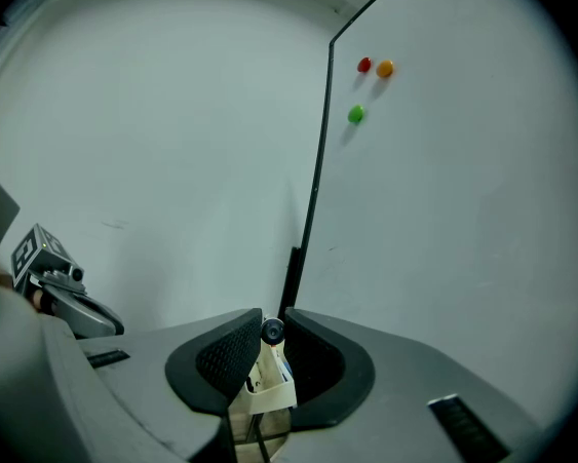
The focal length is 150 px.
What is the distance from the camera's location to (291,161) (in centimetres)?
71.1

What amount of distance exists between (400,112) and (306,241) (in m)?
0.239

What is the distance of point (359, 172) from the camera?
0.611ft

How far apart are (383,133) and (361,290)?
18.3 centimetres

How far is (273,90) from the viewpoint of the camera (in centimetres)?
61.1

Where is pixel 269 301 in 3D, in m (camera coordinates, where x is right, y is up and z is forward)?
(-0.100, -0.371, 0.776)

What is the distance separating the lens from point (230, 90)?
0.532 m

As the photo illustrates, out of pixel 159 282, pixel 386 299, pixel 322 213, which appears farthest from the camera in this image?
pixel 159 282

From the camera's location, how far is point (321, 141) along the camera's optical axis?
280 mm

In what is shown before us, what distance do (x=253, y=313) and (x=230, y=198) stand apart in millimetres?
604

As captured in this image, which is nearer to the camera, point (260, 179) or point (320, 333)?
point (320, 333)

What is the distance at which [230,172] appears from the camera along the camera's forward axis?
60.4 centimetres

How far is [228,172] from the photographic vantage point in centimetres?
60.0

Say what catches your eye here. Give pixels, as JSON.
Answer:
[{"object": "whiteboard", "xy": [460, 204]}, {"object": "holder", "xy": [265, 391]}]

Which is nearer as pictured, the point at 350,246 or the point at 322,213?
the point at 350,246

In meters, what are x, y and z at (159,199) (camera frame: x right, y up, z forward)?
(-0.515, 0.128, 0.495)

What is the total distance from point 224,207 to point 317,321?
62.7 cm

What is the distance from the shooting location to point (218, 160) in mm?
574
